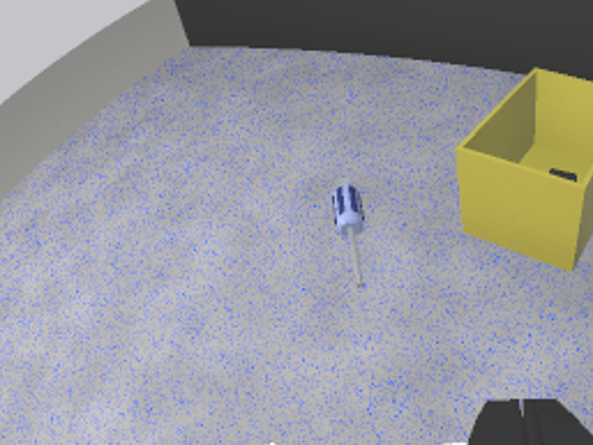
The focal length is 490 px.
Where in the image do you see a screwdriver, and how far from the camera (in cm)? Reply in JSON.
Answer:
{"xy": [349, 222], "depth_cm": 40.8}

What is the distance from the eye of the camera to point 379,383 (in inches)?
12.48

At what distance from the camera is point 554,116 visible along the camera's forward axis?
0.400 metres

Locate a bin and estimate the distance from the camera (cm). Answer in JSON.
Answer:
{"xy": [545, 139], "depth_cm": 42.5}

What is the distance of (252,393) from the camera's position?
1.132 ft

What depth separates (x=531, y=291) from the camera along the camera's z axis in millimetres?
325

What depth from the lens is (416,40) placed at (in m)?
0.630

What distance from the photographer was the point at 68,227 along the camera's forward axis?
595 millimetres

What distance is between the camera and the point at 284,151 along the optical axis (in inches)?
21.82
